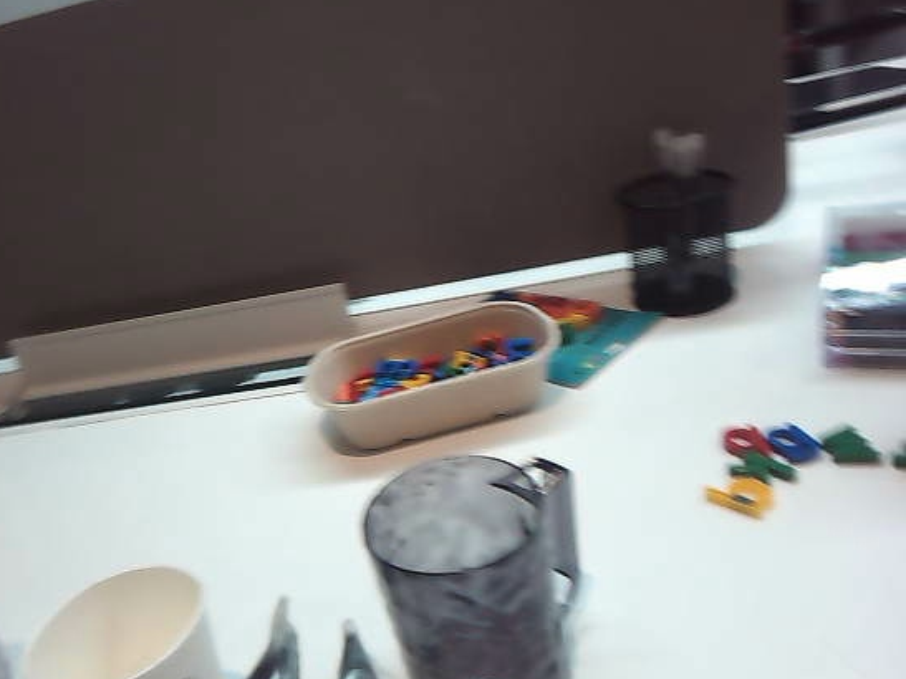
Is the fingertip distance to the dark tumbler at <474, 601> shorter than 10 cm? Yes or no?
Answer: no
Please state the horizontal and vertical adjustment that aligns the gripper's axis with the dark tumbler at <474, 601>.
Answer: 3.9 cm to the right / 14.7 cm down
